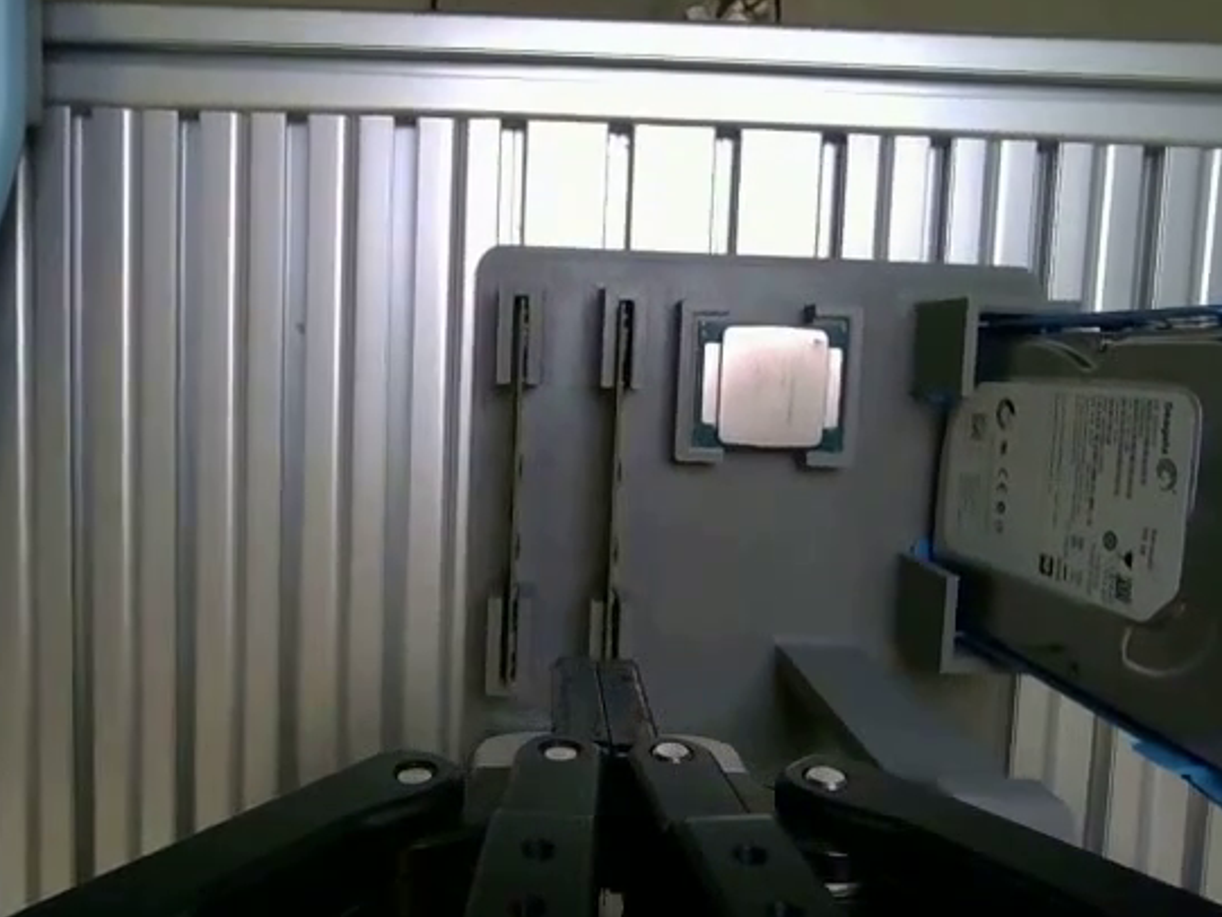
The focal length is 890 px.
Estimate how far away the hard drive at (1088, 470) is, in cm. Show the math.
True span ≈ 10.3 cm
Opposite edges: (1088, 328), (1088, 701)
Span in pixels = 701 − 328 = 373 px
Distance from the camera = focal length × true span ÷ span in pixels = 890 × 10.3 ÷ 373 = 24.6 cm
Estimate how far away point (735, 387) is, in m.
0.313
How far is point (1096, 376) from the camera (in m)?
0.240
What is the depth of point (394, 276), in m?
0.332
